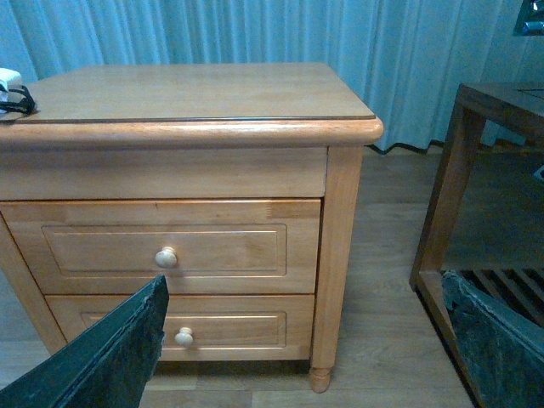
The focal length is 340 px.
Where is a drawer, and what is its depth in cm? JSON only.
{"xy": [89, 246], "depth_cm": 42.7}
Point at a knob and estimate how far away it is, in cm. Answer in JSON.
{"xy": [184, 337], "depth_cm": 49.8}
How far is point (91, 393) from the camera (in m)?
0.06
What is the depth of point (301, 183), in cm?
38.2
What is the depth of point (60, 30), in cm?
122.4
